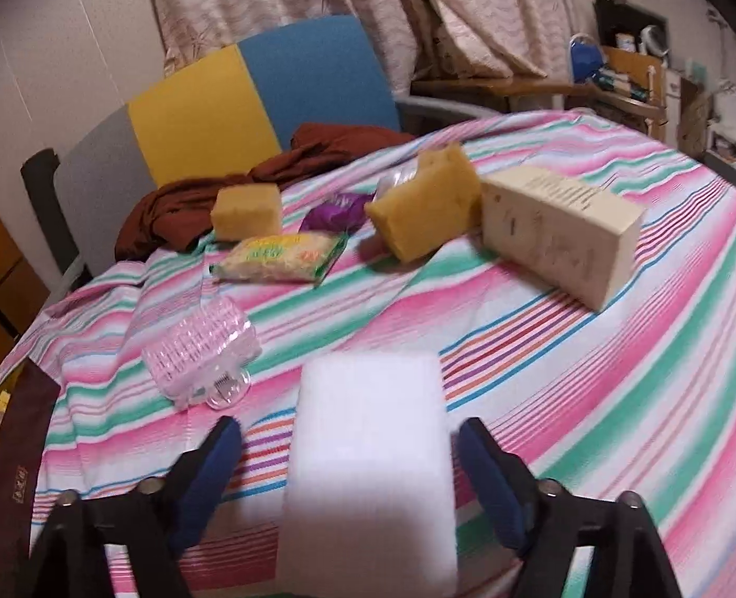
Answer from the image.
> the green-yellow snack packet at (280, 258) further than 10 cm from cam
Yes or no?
Yes
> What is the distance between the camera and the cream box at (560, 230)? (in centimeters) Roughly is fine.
15 cm
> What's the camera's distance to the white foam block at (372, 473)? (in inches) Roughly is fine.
4 in
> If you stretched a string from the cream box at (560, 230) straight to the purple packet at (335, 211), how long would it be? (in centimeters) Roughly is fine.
16 cm
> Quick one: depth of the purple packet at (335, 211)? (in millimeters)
239 mm
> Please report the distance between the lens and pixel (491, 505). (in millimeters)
73 mm
